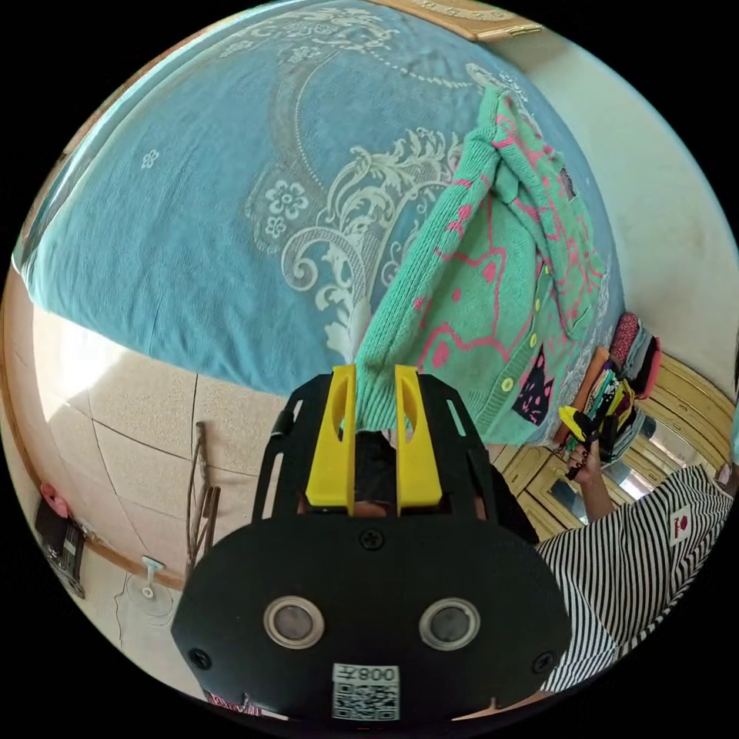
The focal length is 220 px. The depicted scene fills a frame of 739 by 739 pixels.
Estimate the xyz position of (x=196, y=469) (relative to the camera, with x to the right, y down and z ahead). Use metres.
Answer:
(-0.882, 0.472, 0.807)

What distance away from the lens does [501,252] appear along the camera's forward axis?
10.11 inches

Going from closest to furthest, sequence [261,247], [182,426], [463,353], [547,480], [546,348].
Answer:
[261,247] < [463,353] < [546,348] < [182,426] < [547,480]

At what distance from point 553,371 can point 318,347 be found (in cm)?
59.6

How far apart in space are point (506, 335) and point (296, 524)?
365mm

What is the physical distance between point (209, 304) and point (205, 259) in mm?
45

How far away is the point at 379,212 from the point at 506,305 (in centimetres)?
23.1

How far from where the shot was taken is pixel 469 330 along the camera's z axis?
0.904 ft

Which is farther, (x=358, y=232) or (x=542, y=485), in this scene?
(x=542, y=485)

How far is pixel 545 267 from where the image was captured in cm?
30.7

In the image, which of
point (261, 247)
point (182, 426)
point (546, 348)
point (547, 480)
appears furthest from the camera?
point (547, 480)

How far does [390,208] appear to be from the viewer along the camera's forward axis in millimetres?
196

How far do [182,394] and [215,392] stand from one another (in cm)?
15.1

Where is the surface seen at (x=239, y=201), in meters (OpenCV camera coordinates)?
(-0.126, -0.166, 0.141)

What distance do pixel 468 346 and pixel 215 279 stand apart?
12.30 inches

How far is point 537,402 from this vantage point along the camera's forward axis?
475mm

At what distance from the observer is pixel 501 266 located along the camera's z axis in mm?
263

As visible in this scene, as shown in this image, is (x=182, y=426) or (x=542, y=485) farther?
(x=542, y=485)

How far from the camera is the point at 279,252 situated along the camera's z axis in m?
0.177

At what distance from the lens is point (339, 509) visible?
0.062 meters

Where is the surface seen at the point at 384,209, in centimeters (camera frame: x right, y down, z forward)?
(1.4, -18.1, 19.4)

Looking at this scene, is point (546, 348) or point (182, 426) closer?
point (546, 348)

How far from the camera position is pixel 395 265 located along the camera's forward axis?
0.228 metres
